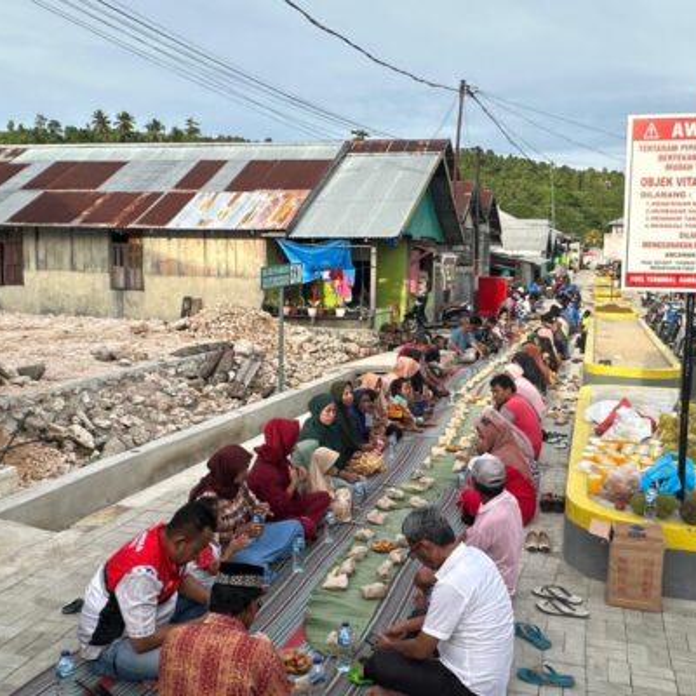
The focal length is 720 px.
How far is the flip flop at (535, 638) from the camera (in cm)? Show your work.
Opposite edges: (515, 623), (551, 646)
Physical size ≈ 27.7 cm
Size in pixels = sqrt((551 - 515)^2 + (646 - 623)^2) = 43 px
Depth = focal length * physical size / size in pixels = 720 * 27.7 / 43 = 463.8 cm
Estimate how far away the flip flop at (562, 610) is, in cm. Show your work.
Opposite edges: (534, 605), (589, 611)
Physical size ≈ 38.5 cm
Size in pixels = sqrt((589 - 534)^2 + (611 - 605)^2) = 55 px
Depth = focal length * physical size / size in pixels = 720 * 38.5 / 55 = 504.0 cm
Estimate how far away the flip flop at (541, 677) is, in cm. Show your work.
Opposite edges: (515, 672), (574, 678)
Physical size ≈ 34.7 cm
Size in pixels = sqrt((574 - 515)^2 + (678 - 672)^2) = 59 px
Depth = focal length * physical size / size in pixels = 720 * 34.7 / 59 = 423.5 cm
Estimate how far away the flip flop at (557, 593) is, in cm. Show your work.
Opposite edges: (532, 590), (583, 600)
Physical size ≈ 38.2 cm
Size in pixels = sqrt((583 - 532)^2 + (600 - 590)^2) = 52 px
Depth = focal length * physical size / size in pixels = 720 * 38.2 / 52 = 528.9 cm
